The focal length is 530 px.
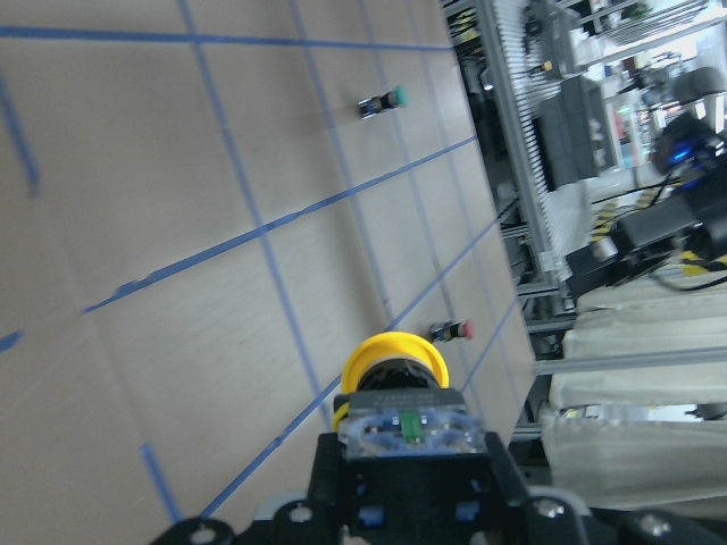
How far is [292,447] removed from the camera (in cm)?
66.1

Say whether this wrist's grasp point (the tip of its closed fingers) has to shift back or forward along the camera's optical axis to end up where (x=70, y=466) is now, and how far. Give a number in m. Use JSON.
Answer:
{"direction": "forward", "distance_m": 0.275}

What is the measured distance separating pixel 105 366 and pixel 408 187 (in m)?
0.716

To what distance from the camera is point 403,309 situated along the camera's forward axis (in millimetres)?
967

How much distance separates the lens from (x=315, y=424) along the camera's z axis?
70.4 centimetres

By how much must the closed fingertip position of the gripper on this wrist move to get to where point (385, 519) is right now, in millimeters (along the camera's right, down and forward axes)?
(-8, 1, -35)

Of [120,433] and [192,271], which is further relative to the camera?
[192,271]

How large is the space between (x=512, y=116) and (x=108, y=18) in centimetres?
172.6

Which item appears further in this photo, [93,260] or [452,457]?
[93,260]

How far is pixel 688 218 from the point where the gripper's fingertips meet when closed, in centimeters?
38.7

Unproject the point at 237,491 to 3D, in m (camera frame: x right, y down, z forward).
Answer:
(-0.141, 0.237, 0.577)

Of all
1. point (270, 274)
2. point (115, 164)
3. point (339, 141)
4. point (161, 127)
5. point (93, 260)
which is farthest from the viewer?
point (339, 141)

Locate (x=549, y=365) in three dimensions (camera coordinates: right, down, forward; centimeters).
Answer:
(53.8, 26.6, 155.2)

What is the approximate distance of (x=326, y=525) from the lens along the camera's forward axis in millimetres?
109

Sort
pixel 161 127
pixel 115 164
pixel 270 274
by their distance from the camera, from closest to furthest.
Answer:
1. pixel 115 164
2. pixel 161 127
3. pixel 270 274

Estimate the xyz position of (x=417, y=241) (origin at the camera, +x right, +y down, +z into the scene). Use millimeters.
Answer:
(102, -67, 1058)

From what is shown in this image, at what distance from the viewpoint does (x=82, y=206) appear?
0.482 metres

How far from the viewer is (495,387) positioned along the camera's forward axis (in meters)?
1.297

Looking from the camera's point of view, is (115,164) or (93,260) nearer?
(93,260)

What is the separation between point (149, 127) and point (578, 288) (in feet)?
1.552

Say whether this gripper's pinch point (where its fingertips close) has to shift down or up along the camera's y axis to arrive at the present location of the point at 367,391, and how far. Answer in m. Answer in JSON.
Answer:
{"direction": "up", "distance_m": 0.020}

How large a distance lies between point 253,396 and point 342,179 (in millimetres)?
393

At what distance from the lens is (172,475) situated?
51.3cm

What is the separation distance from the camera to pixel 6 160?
43.2 cm

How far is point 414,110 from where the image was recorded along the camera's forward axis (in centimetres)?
114.7

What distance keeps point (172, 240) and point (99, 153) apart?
108 millimetres

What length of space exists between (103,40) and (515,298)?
4.192ft
